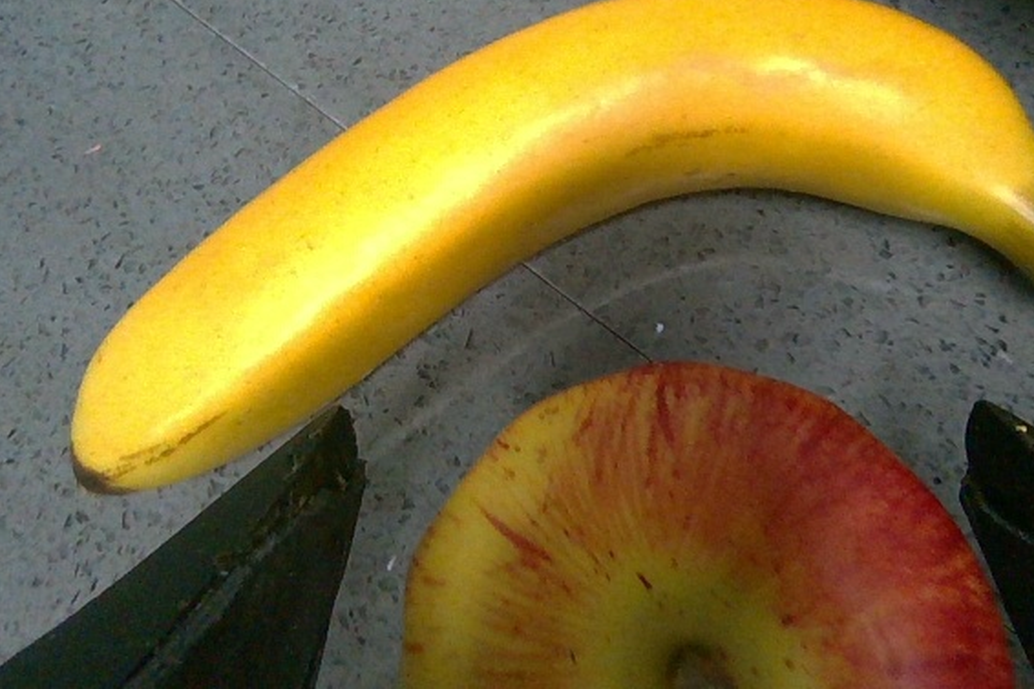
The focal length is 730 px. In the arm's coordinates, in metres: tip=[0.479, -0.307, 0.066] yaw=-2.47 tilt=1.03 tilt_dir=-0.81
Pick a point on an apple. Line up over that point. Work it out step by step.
Apple: pixel (728, 545)
Going straight down, the gripper lands at: (644, 415)
Offset right in the picture: about 0.009 m
Offset up in the picture: about -0.020 m
Picture right, in the arm's axes = (cos(yaw), sin(yaw)) = (cos(-2.47), sin(-2.47)) = (-0.783, -0.622)
Picture up, in the arm's axes = (-sin(yaw), cos(yaw)) = (0.622, -0.783)
Move = offset right * picture right + offset up * picture up = 0.009 * (-0.783, -0.622) + (-0.020) * (0.622, -0.783) = (-0.019, 0.010) m
New position = tip + move = (0.479, -0.307) + (-0.019, 0.010) = (0.460, -0.297) m
Length of the move = sqrt((-0.019)^2 + 0.010^2) = 0.021 m
Lined up already (within 0.02 m)? 0.021 >= 0.02, so no
